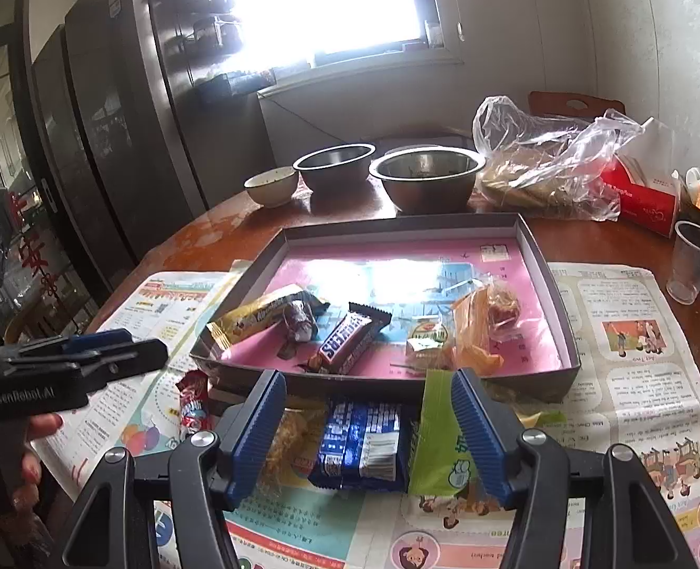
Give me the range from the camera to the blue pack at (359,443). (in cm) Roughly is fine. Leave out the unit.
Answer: 18
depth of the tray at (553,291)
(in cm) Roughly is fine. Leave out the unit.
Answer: 23
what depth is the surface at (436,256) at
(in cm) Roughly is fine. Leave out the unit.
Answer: 35
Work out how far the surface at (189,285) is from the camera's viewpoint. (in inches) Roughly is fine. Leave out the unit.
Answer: 17
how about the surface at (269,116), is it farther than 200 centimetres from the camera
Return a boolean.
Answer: False
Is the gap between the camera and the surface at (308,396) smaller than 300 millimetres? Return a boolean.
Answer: True
